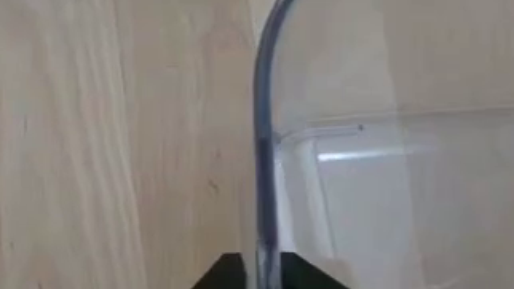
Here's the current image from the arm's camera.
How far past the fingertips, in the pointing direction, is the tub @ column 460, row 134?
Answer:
About 78 mm
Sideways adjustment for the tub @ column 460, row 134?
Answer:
76 mm right
